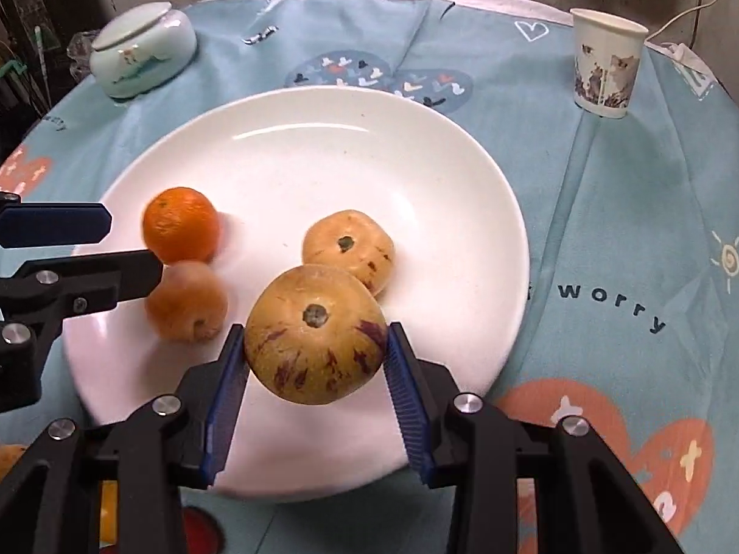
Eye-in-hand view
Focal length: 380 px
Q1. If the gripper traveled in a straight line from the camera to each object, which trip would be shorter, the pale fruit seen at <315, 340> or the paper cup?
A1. the pale fruit

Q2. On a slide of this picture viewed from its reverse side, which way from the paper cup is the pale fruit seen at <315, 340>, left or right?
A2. right

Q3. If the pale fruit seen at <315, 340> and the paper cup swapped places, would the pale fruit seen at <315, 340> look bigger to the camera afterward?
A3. no

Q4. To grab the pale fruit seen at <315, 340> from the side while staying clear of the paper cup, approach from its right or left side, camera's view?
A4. left

